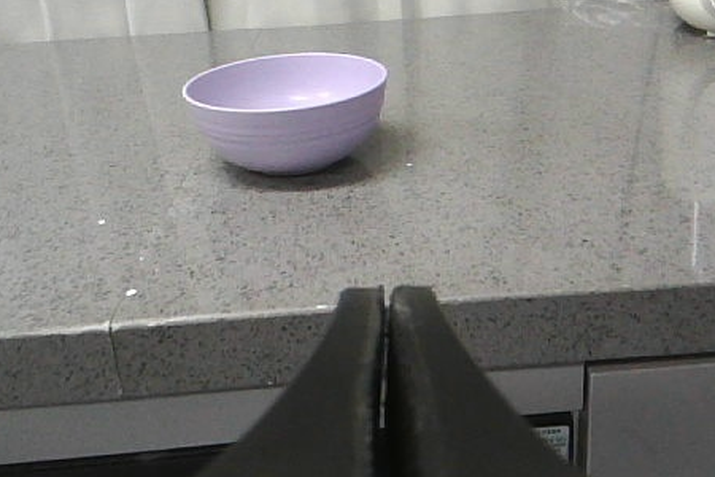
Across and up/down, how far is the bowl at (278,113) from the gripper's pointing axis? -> Shift 60 millimetres left and 74 millimetres down.
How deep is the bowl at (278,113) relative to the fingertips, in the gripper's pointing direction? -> 337 millimetres forward.
